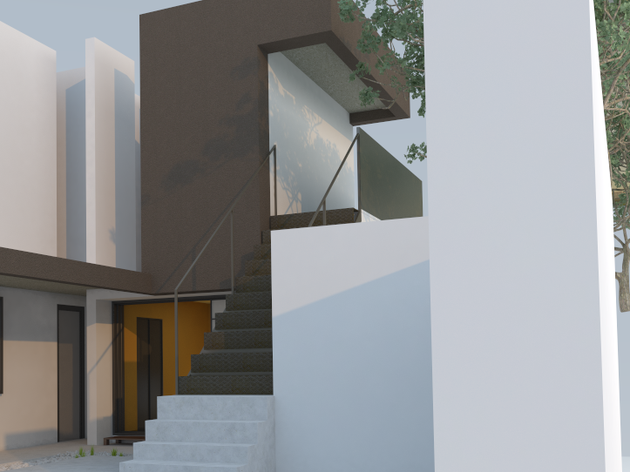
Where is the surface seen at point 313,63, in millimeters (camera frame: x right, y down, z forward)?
(-28, -2370, 11029)

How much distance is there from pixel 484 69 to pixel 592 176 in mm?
466

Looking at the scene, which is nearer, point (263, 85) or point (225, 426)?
point (225, 426)

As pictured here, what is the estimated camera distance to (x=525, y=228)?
2302 millimetres

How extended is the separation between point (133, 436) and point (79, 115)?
203 inches

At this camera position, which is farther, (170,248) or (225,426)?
(170,248)

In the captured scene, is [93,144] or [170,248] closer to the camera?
[170,248]

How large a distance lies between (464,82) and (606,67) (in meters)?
10.4

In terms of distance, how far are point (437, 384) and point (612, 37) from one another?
6.08 metres

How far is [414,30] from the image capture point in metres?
8.03

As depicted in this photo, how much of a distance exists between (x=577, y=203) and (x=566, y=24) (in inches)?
20.7

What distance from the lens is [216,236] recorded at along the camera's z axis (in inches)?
385

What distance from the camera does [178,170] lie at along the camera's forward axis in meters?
10.1

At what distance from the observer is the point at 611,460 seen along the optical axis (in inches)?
109

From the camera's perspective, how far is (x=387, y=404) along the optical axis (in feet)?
21.2

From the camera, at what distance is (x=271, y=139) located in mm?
10114

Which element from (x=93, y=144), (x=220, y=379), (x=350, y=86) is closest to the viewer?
(x=220, y=379)

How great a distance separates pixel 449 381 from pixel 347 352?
4.39m

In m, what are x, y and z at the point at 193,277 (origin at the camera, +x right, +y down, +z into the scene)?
(-1.56, 0.53, 9.83)

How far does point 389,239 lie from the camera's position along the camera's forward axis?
21.9 ft

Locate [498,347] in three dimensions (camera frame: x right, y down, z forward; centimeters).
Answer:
(55, 33, 228)

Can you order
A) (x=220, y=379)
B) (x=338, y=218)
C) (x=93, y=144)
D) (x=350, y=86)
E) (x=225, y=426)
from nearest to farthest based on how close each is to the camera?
(x=225, y=426)
(x=220, y=379)
(x=338, y=218)
(x=93, y=144)
(x=350, y=86)

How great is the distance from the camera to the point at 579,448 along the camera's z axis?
2148 millimetres
